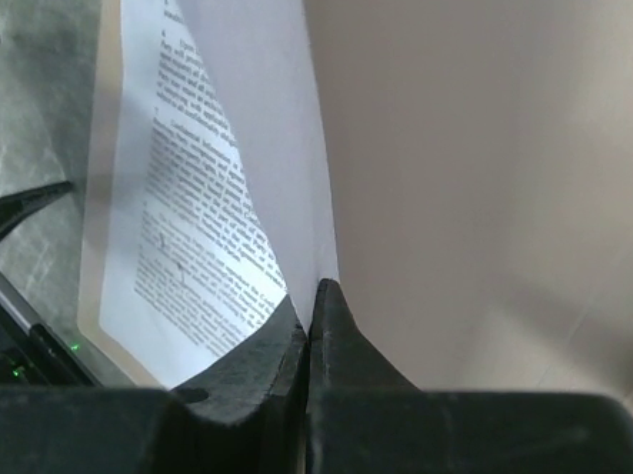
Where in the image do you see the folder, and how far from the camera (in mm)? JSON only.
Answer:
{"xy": [512, 127], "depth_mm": 154}

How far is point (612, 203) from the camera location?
14.3 centimetres

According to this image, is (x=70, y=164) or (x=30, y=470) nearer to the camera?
(x=30, y=470)

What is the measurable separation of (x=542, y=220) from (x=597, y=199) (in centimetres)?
1.6

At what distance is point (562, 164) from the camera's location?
148mm

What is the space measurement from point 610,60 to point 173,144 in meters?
0.176

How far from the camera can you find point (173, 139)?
24.6cm

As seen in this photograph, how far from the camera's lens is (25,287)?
0.387m

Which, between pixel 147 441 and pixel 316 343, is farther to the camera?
pixel 316 343

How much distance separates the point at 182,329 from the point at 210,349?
0.021 m

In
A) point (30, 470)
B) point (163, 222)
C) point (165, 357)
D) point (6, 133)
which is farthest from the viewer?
point (6, 133)

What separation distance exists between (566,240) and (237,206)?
12.8 centimetres

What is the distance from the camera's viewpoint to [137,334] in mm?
308

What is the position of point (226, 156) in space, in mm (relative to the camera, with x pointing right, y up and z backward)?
(-36, 33, -228)

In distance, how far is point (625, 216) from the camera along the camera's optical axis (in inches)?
5.59

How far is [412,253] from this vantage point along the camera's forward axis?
185 millimetres

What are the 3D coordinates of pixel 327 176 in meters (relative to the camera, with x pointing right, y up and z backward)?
(0.004, 0.021, -0.191)

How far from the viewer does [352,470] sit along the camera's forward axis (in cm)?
3.1
